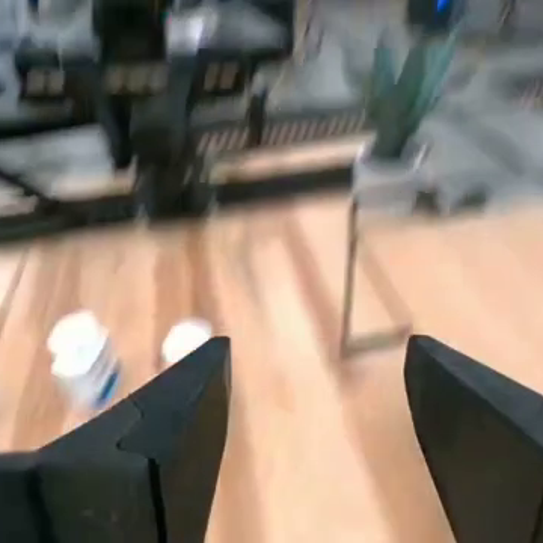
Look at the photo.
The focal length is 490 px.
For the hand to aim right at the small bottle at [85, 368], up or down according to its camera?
down
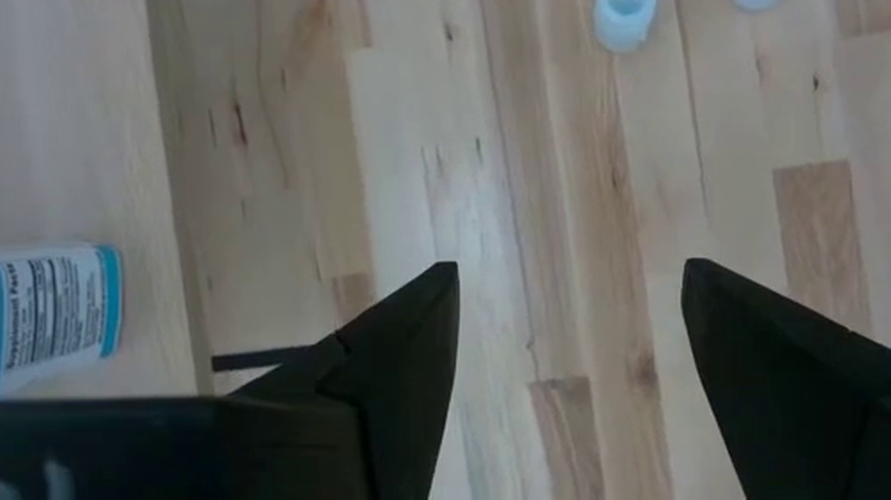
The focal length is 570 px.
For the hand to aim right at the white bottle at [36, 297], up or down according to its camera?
down
